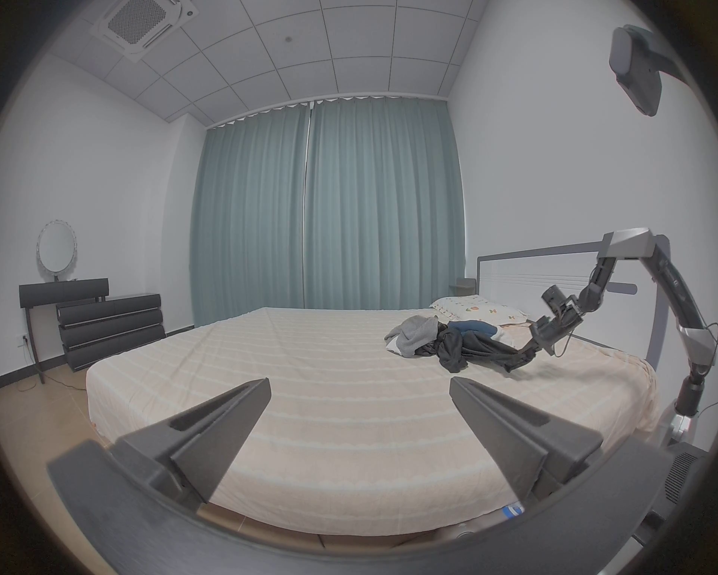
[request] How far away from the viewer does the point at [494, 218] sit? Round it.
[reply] I'd say 133 cm.
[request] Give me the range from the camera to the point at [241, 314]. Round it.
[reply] Roughly 204 cm.
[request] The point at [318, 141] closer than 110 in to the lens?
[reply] Yep
